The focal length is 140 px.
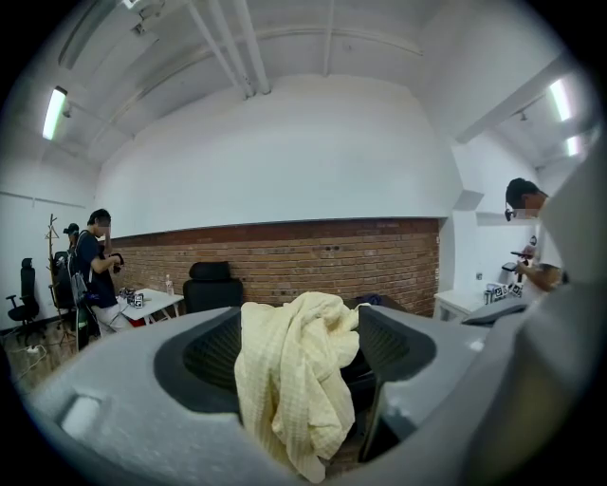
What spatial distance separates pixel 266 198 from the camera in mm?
1075

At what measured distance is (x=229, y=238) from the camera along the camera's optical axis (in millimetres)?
1190

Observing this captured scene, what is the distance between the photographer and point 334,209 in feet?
3.48

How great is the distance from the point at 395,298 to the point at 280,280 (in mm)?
1056

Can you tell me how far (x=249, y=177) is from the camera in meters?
1.07

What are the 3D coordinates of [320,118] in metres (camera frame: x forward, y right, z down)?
(1.046, 0.149, -1.103)

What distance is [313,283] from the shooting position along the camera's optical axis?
1.16 meters

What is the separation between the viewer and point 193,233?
1.20 meters

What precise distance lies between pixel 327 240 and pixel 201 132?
5.532 ft

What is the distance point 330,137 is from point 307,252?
3.272 feet

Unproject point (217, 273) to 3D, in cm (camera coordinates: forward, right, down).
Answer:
(108.2, -71.9, 27.5)

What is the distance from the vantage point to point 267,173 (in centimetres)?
107.0

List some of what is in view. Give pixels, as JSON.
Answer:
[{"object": "garment", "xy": [285, 381]}]

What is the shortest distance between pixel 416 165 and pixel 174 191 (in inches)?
92.52

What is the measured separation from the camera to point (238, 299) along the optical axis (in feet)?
3.60
